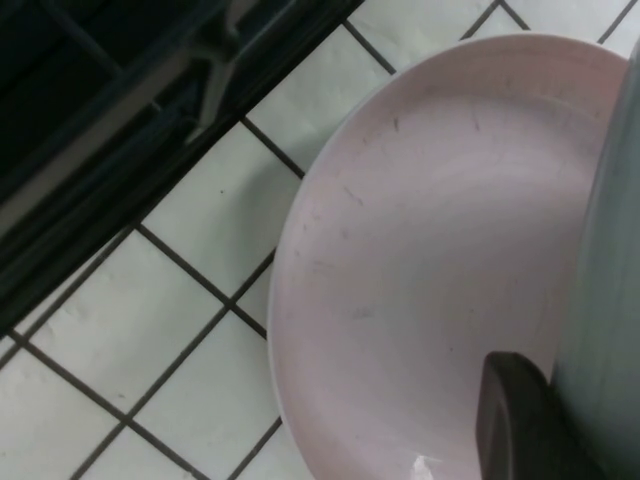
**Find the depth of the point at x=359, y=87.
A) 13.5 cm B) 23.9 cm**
B) 23.9 cm

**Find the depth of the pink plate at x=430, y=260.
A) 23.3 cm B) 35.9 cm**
A) 23.3 cm

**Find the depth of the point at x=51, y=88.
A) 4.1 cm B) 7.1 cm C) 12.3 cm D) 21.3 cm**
D) 21.3 cm

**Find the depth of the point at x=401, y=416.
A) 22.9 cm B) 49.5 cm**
A) 22.9 cm

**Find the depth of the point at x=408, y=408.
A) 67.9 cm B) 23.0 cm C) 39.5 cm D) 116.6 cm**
B) 23.0 cm

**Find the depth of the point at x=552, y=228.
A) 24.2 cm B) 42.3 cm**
A) 24.2 cm

